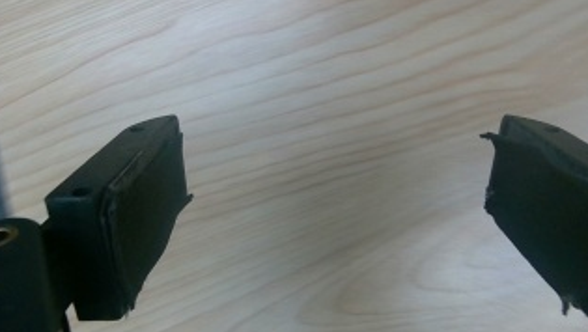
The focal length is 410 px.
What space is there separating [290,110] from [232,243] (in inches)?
2.24

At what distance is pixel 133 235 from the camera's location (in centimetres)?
8.1

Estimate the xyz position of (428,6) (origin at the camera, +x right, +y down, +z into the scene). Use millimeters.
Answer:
(54, -64, 158)

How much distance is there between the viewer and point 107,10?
0.174 m

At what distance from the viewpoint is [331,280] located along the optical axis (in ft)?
0.508

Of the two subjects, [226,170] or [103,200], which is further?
[226,170]

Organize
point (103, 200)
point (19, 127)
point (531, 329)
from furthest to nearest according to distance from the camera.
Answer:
point (19, 127) > point (531, 329) > point (103, 200)

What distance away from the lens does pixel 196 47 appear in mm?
168

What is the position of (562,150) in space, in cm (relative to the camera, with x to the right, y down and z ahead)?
(5.5, -0.3, 8.0)

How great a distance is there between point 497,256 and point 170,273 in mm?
125

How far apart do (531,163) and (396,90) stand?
7.7 centimetres

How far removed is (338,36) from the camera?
161 millimetres

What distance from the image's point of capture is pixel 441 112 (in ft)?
0.506

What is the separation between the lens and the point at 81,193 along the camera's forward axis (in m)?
0.074

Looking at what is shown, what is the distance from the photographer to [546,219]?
0.083m

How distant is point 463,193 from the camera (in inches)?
5.96

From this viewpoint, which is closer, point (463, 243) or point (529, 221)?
point (529, 221)

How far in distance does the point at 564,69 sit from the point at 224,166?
0.138 m

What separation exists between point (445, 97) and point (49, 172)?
0.538ft

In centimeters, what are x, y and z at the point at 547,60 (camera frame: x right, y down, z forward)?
(9.9, -4.1, 15.1)

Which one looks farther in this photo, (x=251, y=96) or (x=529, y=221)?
(x=251, y=96)

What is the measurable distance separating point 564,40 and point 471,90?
1.63 inches

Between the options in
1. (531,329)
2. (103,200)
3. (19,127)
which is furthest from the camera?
(19,127)
